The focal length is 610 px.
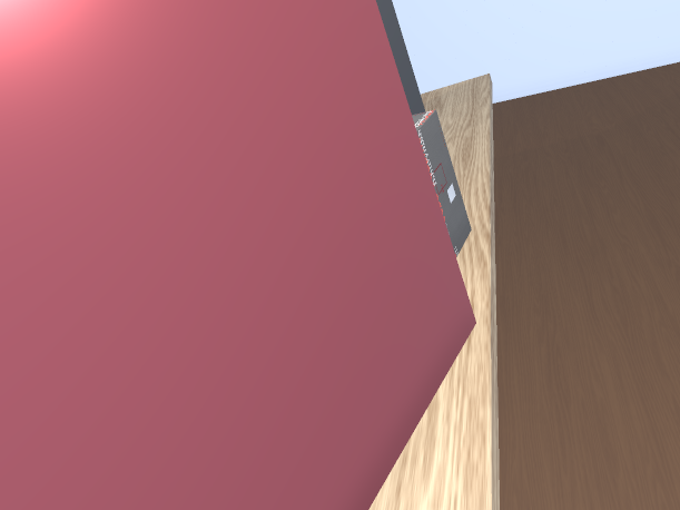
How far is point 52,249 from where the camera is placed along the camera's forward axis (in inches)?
11.19

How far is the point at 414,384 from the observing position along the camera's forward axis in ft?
1.779

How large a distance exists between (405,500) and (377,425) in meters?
0.058

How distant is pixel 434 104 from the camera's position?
153.8 centimetres

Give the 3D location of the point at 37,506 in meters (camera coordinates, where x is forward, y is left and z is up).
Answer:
(0.276, 0.136, -0.113)

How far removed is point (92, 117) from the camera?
302mm

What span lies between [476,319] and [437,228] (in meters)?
0.126

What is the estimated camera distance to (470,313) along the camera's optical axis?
0.637 meters

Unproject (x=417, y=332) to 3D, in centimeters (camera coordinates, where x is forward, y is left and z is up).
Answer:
(55.0, -7.0, -6.9)

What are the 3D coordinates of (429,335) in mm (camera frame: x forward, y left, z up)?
(566, -82, -74)

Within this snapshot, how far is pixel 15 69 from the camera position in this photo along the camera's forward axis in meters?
0.272

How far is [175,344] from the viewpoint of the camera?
1.111 feet

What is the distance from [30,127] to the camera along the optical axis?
27.7 cm

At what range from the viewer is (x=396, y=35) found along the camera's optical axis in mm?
1023
